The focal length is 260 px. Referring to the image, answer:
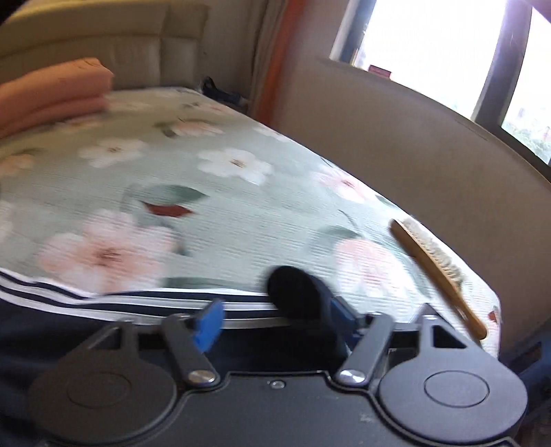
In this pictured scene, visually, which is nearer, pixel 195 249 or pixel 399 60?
pixel 195 249

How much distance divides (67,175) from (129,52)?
1161mm

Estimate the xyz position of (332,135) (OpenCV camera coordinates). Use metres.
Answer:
(0.335, -0.658, 1.484)

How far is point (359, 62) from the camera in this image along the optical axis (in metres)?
1.250

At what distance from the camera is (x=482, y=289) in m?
0.507

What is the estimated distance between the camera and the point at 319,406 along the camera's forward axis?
0.048m

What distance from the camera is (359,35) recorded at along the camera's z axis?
1.163 metres

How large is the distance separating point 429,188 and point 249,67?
1505 mm

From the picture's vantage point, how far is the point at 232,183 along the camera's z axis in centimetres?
55.0

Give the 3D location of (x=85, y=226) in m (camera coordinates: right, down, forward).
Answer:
(-0.309, -0.022, 0.324)

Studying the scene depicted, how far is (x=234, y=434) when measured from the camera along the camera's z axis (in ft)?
0.129

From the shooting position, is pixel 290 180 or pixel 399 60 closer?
pixel 290 180

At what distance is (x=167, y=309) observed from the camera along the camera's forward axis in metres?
0.250

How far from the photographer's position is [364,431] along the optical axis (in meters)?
0.039

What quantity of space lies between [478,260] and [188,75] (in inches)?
81.21

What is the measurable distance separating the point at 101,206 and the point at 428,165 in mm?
1387

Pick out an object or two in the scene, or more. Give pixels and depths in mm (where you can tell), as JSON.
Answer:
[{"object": "window", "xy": [430, 45]}, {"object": "padded headboard", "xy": [103, 41]}, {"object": "striped sleeve", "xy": [120, 303], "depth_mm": 234}, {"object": "folded salmon blanket", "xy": [51, 92]}, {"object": "wooden brush", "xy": [437, 264], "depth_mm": 485}]

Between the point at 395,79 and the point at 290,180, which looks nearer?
the point at 290,180
